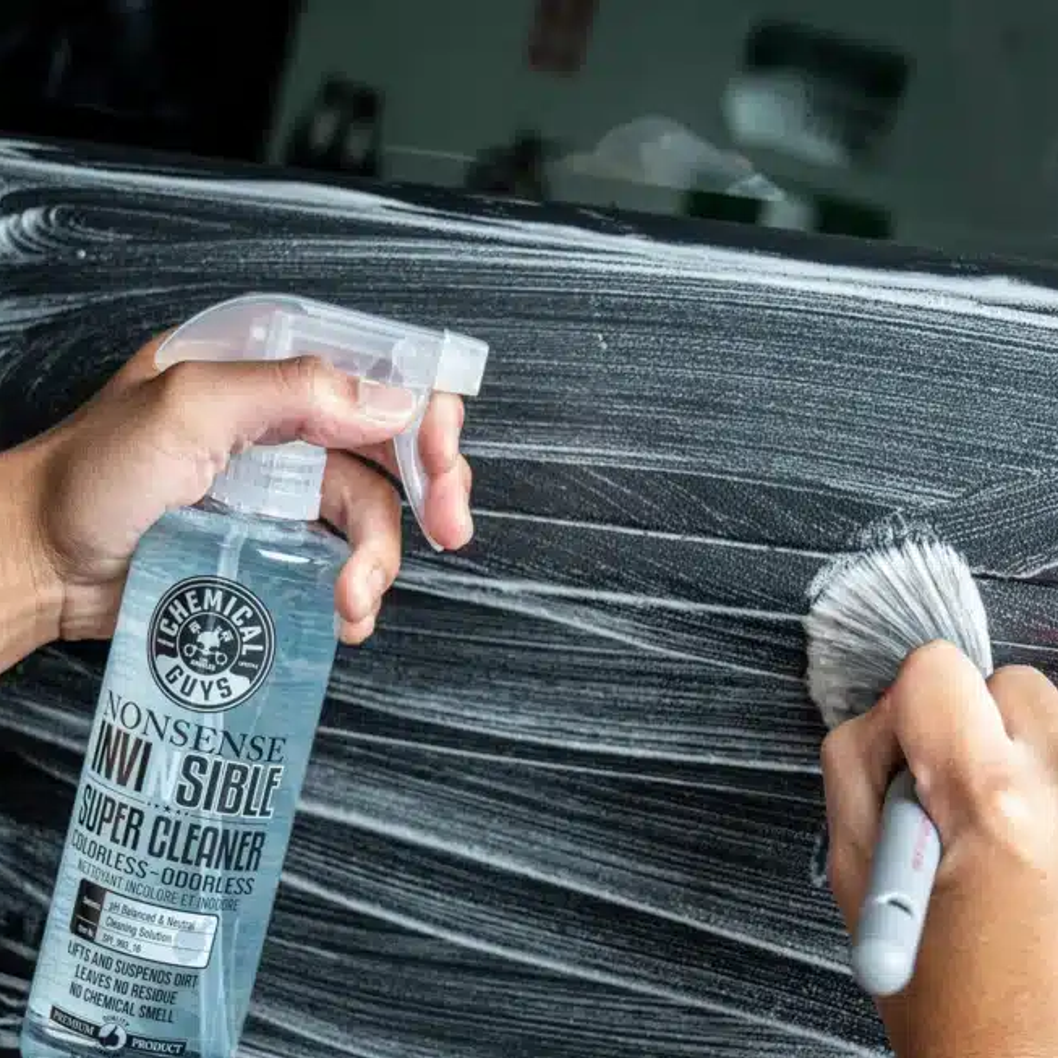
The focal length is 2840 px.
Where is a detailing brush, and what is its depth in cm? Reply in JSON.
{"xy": [854, 681], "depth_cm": 77.6}
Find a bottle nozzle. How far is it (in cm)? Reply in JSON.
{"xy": [339, 347], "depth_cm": 78.8}
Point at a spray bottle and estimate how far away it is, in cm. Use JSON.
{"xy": [206, 733], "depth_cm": 81.1}
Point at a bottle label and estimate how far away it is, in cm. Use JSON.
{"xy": [166, 840], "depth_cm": 81.6}
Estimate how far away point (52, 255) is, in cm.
85.9
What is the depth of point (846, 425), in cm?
77.2
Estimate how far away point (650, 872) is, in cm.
81.9
